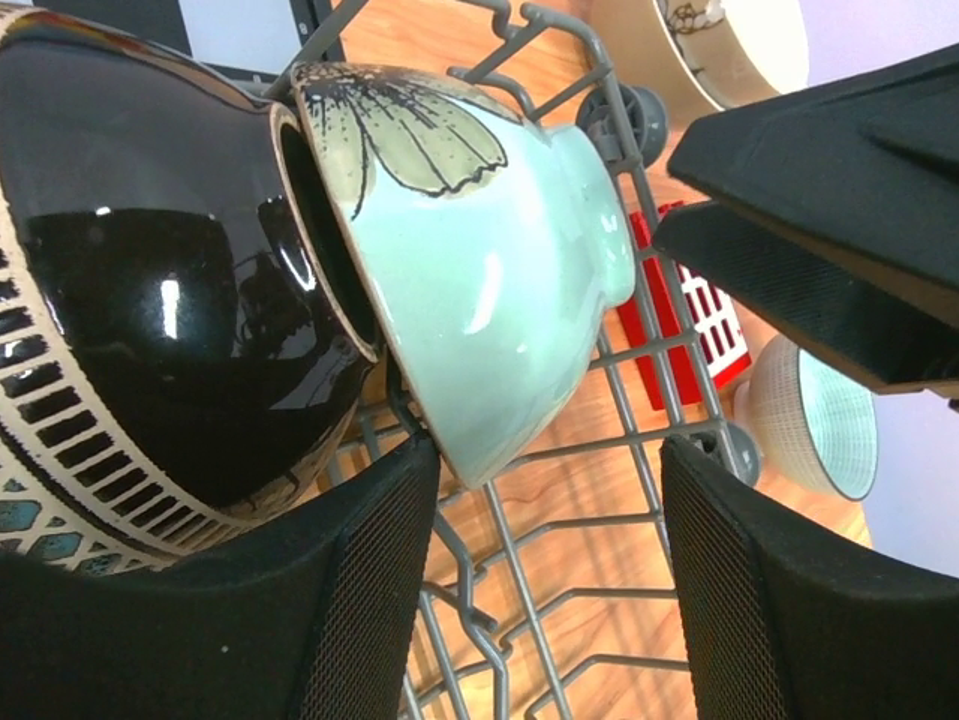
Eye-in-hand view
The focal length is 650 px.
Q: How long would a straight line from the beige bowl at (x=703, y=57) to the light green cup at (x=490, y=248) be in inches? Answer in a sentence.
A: My estimate is 9 inches.
